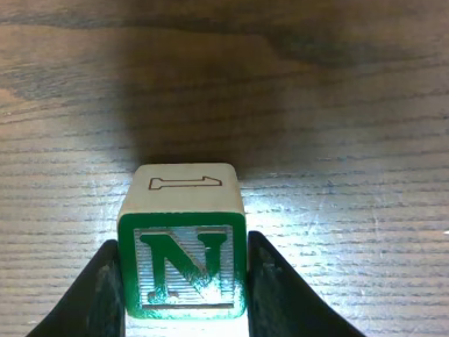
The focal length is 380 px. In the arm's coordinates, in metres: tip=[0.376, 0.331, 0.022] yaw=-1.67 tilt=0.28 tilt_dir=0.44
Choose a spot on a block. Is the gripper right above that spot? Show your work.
Block: at (180, 220)
Going straight down, the gripper lands at: (174, 270)
Gap right in the picture ≈ 0.002 m
Gap up in the picture ≈ 0.014 m
Picture right, in the arm's axes = (cos(yaw), sin(yaw)) = (cos(-1.67), sin(-1.67)) = (-0.099, -0.995)
Picture up, in the arm's axes = (-sin(yaw), cos(yaw)) = (0.995, -0.099)
Move = gap right · picture right + gap up · picture up = 0.002 · (-0.099, -0.995) + 0.014 · (0.995, -0.099) = (0.014, -0.003) m
Goal = tip + move = (0.376, 0.331) + (0.014, -0.003) = (0.390, 0.328) m
Distance to move = √(0.014² + (-0.003)²) = 0.014 m
Lined up (within 0.02 m)? 0.014 < 0.02, so yes
